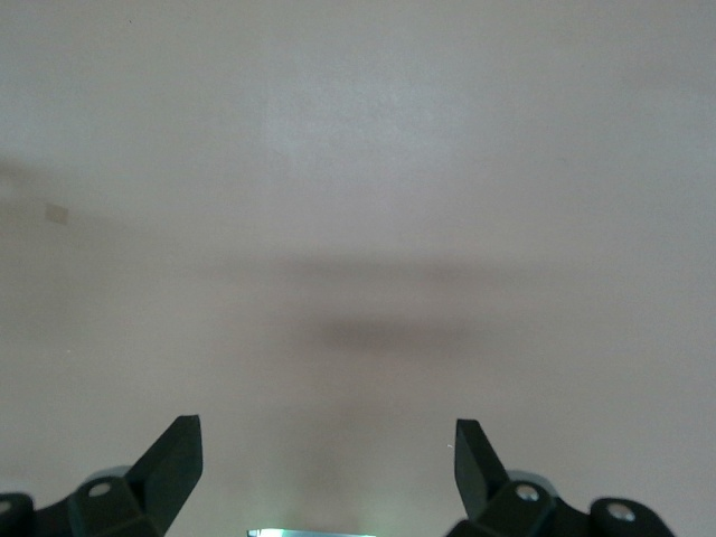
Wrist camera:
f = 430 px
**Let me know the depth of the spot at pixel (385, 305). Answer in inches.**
22.8 in

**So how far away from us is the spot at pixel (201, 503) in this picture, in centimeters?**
65.5 cm

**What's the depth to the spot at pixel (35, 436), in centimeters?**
64.0 cm

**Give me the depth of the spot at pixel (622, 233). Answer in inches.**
21.6 in

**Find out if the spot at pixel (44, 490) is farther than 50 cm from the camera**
yes

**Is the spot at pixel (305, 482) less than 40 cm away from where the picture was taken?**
no

